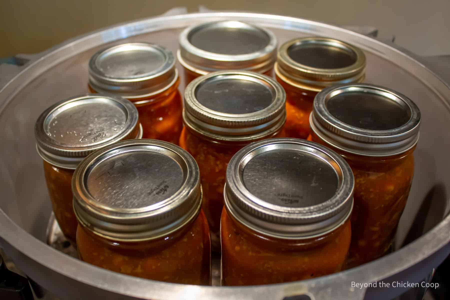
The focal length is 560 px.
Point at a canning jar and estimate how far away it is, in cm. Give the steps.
Position in the image: (371, 158)
Edges: (361, 83), (381, 255)
Size in the image = sqrt((381 - 361)^2 + (255 - 83)^2) = 173 px
True size: about 11.8 cm
Distance = focal length * true size / size in the image = 560 * 11.8 / 173 = 38.2 cm
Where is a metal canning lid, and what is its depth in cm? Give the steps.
Position in the image: (137, 190)
Edges: (74, 197), (200, 183)
Size in the image = sqrt((200 - 74)^2 + (197 - 183)^2) = 127 px
True size: about 7.5 cm
Distance = focal length * true size / size in the image = 560 * 7.5 / 127 = 33.1 cm
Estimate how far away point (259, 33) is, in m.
0.52
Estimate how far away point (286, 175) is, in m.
0.34
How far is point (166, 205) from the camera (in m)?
0.32
